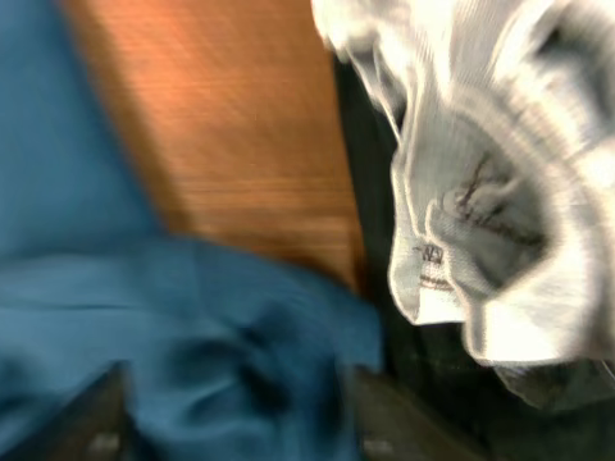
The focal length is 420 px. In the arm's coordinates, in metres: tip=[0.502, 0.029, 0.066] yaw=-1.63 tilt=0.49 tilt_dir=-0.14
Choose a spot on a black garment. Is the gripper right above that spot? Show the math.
Black garment: at (588, 433)
Spot straight below the gripper: (240, 335)
Error right in the image ≈ 0.113 m
Error up in the image ≈ -0.028 m
Image right, in the arm's axes = (cos(yaw), sin(yaw)) = (cos(-1.63), sin(-1.63)) = (-0.059, -0.998)
Image up, in the arm's axes = (-sin(yaw), cos(yaw)) = (0.998, -0.059)
Move = error right × image right + error up × image up = 0.113 × (-0.059, -0.998) + (-0.028) × (0.998, -0.059) = (-0.035, -0.111) m
New position = tip + move = (0.502, 0.029) + (-0.035, -0.111) = (0.467, -0.082) m
Distance to move = √((-0.035)² + (-0.111)²) = 0.116 m
Lined up (within 0.02 m)? 0.116 ≥ 0.02, so no
